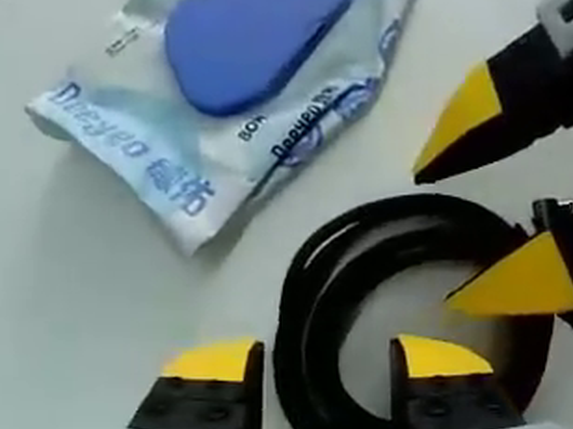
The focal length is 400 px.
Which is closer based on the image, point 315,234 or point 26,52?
point 315,234

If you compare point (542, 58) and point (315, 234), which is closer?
point (542, 58)

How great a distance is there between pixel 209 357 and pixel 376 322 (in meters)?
0.069

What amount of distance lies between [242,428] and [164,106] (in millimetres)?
135

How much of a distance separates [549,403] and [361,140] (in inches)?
5.60

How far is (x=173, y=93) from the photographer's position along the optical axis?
16.3 cm

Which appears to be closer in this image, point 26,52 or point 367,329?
point 367,329

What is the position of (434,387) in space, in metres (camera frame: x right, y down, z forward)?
(0.032, 0.040, 0.078)

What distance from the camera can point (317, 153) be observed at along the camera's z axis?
0.520 feet

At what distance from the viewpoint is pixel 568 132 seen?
0.150 metres

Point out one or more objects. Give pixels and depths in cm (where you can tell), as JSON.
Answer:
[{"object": "black cable coil", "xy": [387, 233]}, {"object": "blue lid", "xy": [252, 52], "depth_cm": 16.1}]

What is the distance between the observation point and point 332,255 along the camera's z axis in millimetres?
143

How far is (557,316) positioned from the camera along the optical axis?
0.126 metres

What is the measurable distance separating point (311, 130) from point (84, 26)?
15.5cm

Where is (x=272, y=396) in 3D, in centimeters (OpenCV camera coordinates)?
(-0.7, 7.0, 13.8)

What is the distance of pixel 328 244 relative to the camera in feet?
0.473

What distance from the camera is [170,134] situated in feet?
0.512

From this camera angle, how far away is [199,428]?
0.224ft
